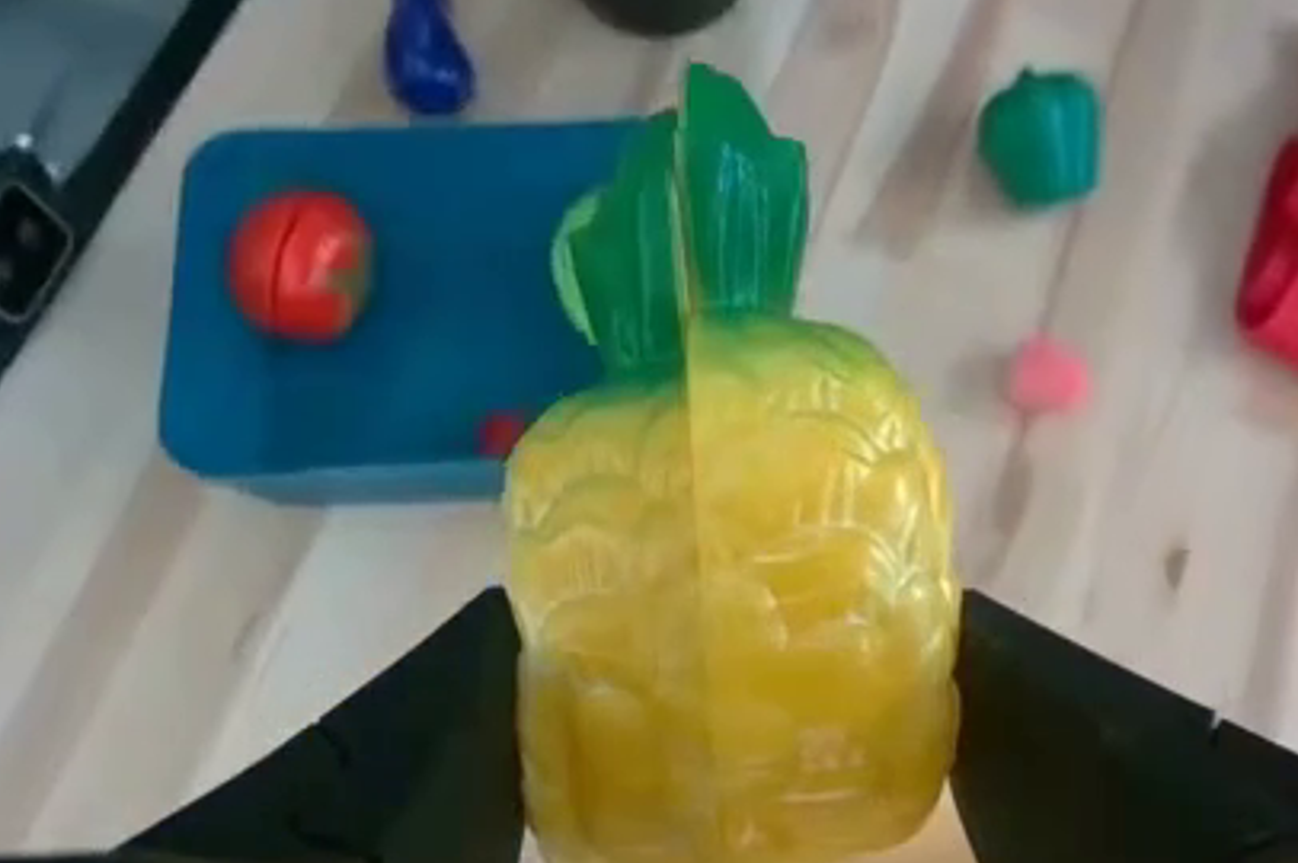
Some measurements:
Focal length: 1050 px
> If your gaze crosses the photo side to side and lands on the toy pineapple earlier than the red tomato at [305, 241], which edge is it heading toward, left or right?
left
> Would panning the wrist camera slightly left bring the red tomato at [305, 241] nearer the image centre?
yes
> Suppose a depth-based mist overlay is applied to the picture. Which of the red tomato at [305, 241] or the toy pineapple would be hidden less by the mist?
the toy pineapple
